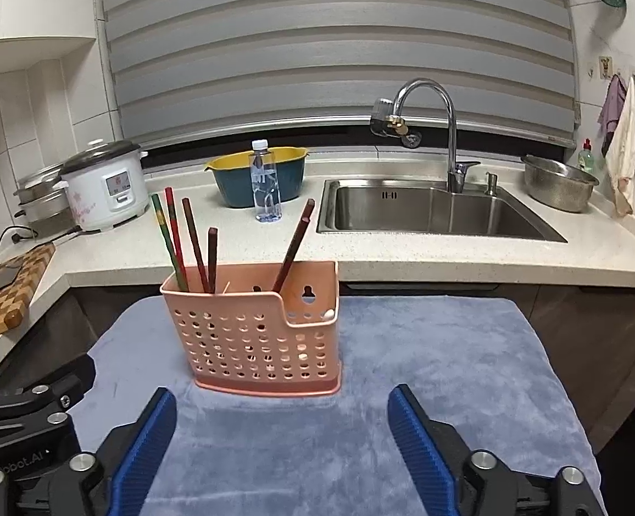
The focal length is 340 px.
Operator: How do the surface at x=343, y=369 and the surface at x=382, y=404 compare, which is closer to the camera?
Robot: The surface at x=382, y=404
Operator: Give me the depth of the surface at x=198, y=61.
Robot: Around 0.952 m
Operator: If you measured from the camera, would the surface at x=440, y=52 or the surface at x=311, y=301 be closer?
Robot: The surface at x=311, y=301
Operator: Can you tell how far the surface at x=477, y=371 is from the camera?
Robot: Around 0.373 m
